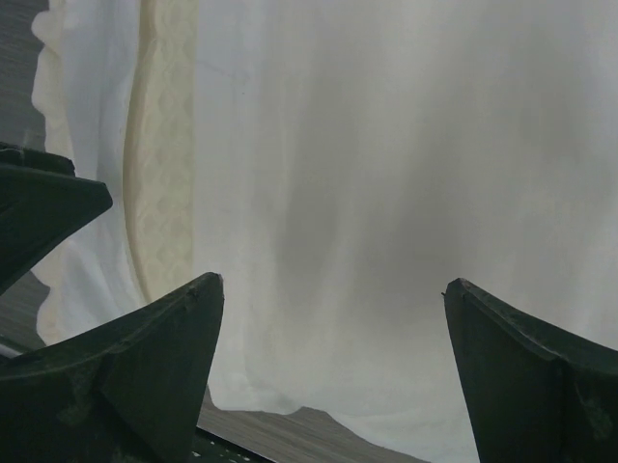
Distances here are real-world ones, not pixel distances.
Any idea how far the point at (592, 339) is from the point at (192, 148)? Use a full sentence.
Between the point at (592, 339) and the point at (192, 148), the distance is 0.213 m.
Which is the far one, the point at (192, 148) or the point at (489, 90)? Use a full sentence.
Between the point at (192, 148) and the point at (489, 90), the more distant from the lens is the point at (192, 148).
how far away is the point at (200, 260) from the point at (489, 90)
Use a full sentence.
The distance separating the point at (489, 90) and the point at (200, 260) is roughly 0.166 m.
